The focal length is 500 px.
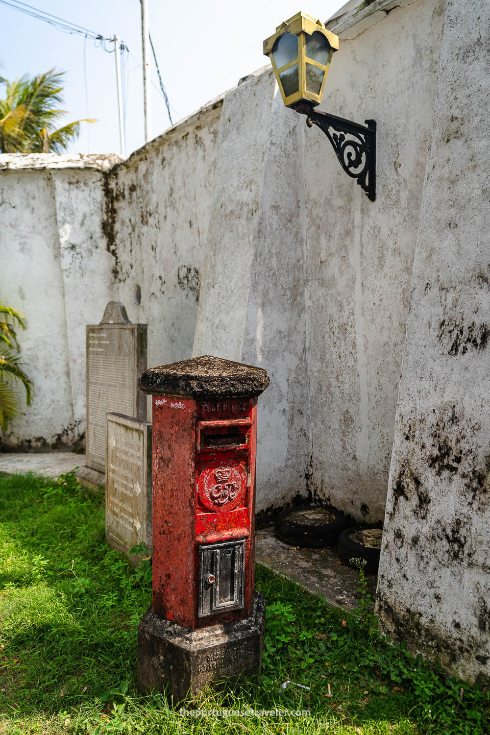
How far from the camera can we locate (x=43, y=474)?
619cm

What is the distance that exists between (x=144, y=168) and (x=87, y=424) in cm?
338

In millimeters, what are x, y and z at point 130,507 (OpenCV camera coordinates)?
(-870, 1059, 3791)

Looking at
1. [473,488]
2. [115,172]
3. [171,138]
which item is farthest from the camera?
[115,172]

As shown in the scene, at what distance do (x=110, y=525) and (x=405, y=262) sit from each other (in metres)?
3.06

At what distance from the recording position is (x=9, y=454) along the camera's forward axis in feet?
23.6

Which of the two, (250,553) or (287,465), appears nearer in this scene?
(250,553)

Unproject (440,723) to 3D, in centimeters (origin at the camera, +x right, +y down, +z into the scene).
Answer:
(85, 154, 217)

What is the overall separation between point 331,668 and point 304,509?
1.68 m

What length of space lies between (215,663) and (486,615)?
122cm

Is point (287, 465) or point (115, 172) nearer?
point (287, 465)

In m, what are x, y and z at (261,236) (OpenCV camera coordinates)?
(0.14, -1.05, 4.04)

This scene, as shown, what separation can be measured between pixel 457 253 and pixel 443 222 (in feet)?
0.66

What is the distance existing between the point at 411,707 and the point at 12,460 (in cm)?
605

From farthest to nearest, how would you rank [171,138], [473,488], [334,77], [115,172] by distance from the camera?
[115,172] > [171,138] > [334,77] > [473,488]

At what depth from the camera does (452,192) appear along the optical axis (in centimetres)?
254

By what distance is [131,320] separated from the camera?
716 cm

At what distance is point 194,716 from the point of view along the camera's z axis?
2.17 metres

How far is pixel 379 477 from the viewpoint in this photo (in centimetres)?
380

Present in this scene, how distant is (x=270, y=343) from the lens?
4133 mm

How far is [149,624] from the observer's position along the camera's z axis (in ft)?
7.82

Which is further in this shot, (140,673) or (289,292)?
(289,292)

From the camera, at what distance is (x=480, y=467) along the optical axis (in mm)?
2281
